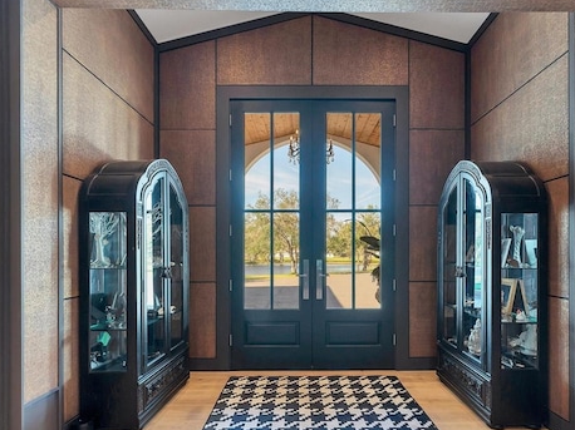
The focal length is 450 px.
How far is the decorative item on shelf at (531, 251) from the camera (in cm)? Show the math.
Edge pixels: (530, 239), (533, 268)
Physical size ≈ 22.1 cm
Apparent size = √((533 - 530)² + (268 - 239)²) = 29 px
Depth = focal length × physical size / apparent size = 450 × 22.1 / 29 = 342.9 cm
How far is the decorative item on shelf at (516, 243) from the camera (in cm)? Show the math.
Edge pixels: (518, 225), (515, 267)
Physical size ≈ 32.3 cm
Apparent size = √((518 - 515)² + (267 - 225)²) = 42 px
Depth = focal length × physical size / apparent size = 450 × 32.3 / 42 = 346.1 cm
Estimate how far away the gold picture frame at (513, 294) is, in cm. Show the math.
Edge pixels: (509, 278), (509, 319)
Physical size ≈ 32.2 cm
Apparent size = 319 - 278 = 41 px
Depth = focal length × physical size / apparent size = 450 × 32.2 / 41 = 353.4 cm
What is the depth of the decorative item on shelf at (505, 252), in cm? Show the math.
Edge pixels: (507, 237), (503, 267)
Physical size ≈ 23.3 cm
Apparent size = √((507 - 503)² + (267 - 237)²) = 30 px
Depth = focal length × physical size / apparent size = 450 × 23.3 / 30 = 349.5 cm
